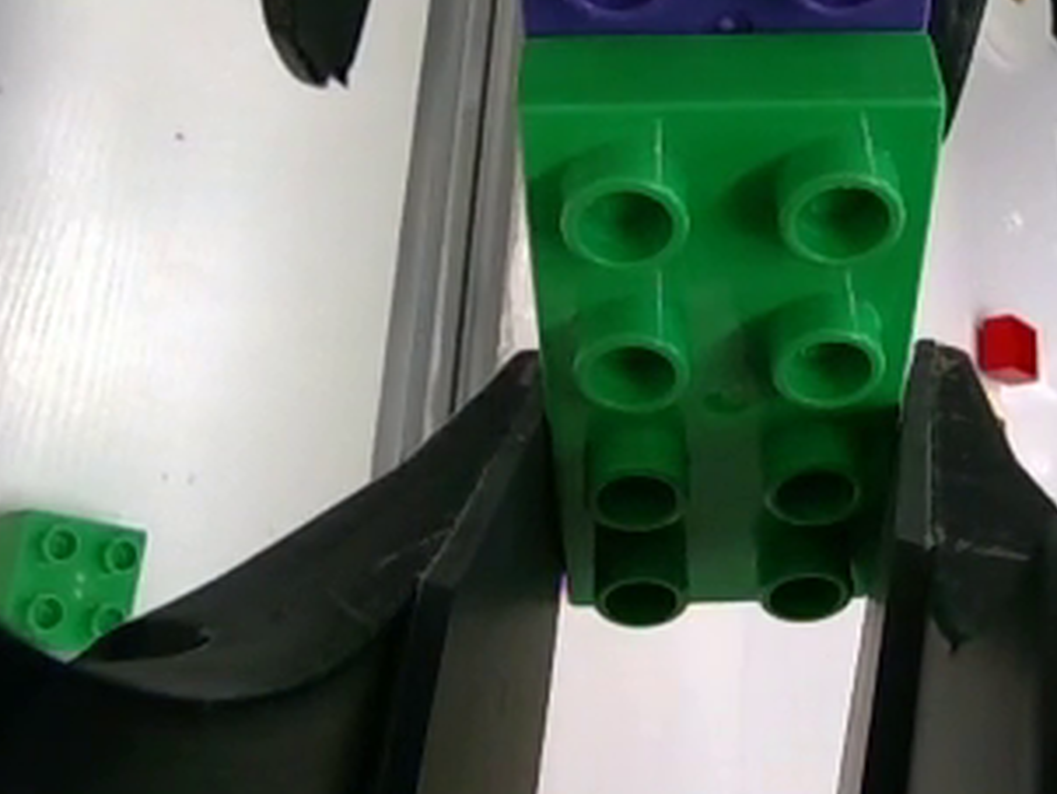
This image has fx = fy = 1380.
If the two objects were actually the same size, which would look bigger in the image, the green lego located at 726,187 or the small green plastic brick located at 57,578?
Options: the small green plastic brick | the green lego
the green lego
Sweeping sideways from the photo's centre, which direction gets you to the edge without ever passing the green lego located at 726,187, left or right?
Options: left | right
left
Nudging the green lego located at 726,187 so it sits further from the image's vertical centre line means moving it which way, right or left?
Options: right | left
right
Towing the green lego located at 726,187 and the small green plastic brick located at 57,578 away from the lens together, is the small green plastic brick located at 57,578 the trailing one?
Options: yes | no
no
